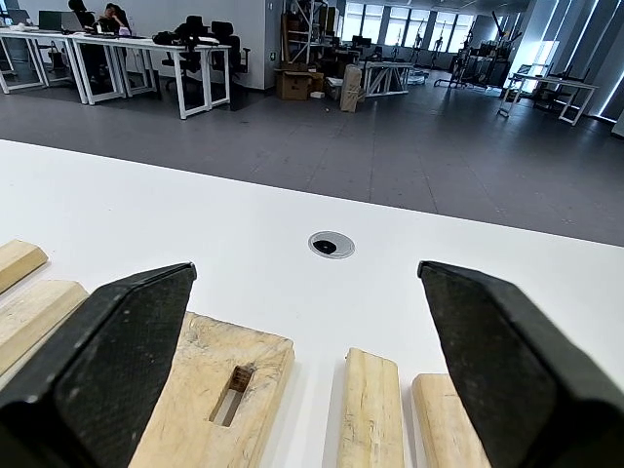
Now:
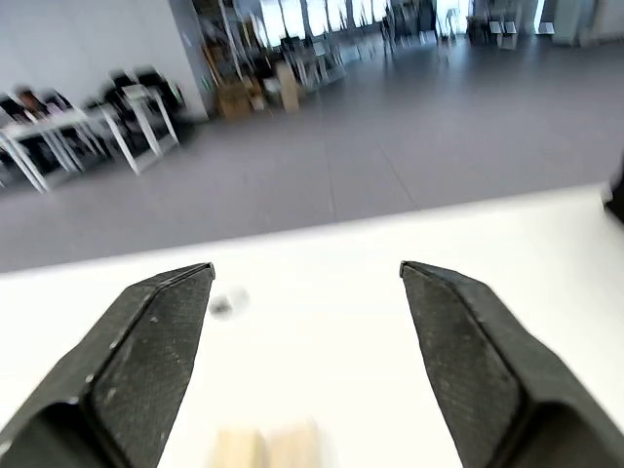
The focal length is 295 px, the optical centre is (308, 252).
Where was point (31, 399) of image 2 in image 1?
on the gripper
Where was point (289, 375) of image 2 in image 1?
[403, 315]
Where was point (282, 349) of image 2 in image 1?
[393, 290]
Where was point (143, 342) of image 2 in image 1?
on the gripper
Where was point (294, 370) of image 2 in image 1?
[409, 312]
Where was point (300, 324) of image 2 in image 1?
[410, 275]
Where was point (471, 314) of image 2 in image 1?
on the gripper
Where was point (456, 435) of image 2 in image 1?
on the gripper
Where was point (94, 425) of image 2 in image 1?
on the gripper
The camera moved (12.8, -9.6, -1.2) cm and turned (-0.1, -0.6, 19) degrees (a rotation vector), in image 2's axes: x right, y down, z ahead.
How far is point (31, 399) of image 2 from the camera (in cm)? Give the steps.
In image 1: it moves with the camera, so can't triangulate
Depth ≈ 5.0 cm
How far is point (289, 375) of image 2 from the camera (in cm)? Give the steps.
In image 1: (403, 315)
Lens distortion: small
Without the rotation = (403, 315) rotated by (0.1, 0.6, -19) degrees = (422, 280)
Shift in x = 422 − 289 = 133 px
Pixels from centre = 422 − 308 = 114 px
Depth = (focal length × move right − pixels from centre × move ahead) ÷ shift = (295 × 12.8 − 114 × (-1.2)) ÷ 133 = (3776 − (-136.8)) ÷ 133 = 3912.8 ÷ 133 = 29.4 cm
